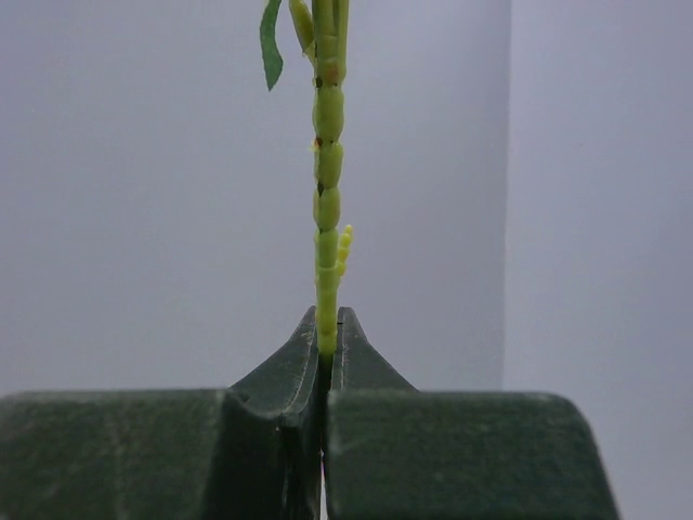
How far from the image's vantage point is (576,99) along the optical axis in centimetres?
45.6

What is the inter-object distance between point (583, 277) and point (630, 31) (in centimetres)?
24.5

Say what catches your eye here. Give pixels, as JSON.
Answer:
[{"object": "stem", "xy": [327, 163]}]

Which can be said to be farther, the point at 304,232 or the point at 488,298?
the point at 488,298

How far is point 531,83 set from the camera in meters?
0.51

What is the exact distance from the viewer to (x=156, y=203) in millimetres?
455

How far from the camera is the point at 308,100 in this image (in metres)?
0.49

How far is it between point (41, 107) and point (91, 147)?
57 millimetres

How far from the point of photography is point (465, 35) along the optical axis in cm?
53.4

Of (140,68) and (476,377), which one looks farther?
(476,377)

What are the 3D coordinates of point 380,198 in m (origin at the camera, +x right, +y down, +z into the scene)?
(0.039, -0.079, 0.530)

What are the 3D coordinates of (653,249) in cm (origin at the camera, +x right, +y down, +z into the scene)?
(28.3, -1.2, 39.1)

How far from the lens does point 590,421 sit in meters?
0.47

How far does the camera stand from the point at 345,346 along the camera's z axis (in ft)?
0.35

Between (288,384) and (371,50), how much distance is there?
509 mm

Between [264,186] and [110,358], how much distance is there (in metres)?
0.25

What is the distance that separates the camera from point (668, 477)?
1.279 feet

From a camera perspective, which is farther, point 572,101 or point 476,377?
point 476,377
